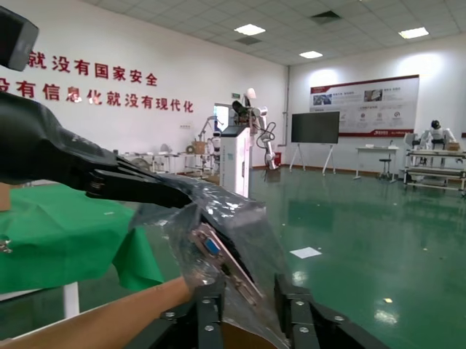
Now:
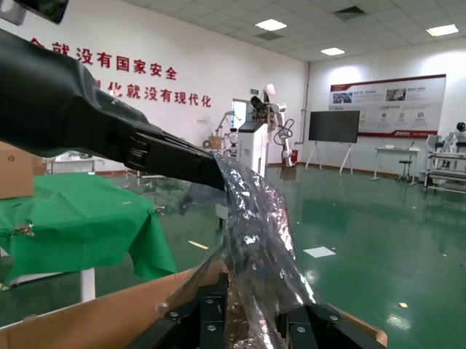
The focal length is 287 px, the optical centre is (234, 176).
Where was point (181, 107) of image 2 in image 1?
[163, 114]
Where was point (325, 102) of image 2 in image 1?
[306, 104]
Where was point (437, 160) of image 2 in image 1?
[414, 157]
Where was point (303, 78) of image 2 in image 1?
[283, 81]
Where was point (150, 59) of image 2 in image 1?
[129, 65]
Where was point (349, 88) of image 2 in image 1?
[329, 90]
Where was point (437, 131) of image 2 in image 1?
[413, 129]
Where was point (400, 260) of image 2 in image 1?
[384, 256]
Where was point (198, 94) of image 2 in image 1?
[180, 99]
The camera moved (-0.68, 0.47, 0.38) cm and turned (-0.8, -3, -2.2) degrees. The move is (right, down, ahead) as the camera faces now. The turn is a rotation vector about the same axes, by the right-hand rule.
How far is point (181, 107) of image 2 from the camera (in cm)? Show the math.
In image 1: (163, 114)
Lens distortion: small
With the camera's turn undone = (163, 114) rotated by (0.8, 3, 2.2) degrees = (181, 108)
Shift in y = 108 - 107 = 1 px, too small to triangulate
Depth ≈ 605.7 cm
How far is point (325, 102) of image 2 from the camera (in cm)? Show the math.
In image 1: (306, 104)
Lens distortion: small
With the camera's turn undone = (306, 104) rotated by (0.8, 3, 2.2) degrees = (325, 102)
Shift in x = 325 - 325 = 0 px, too small to triangulate
Depth ≈ 746.9 cm
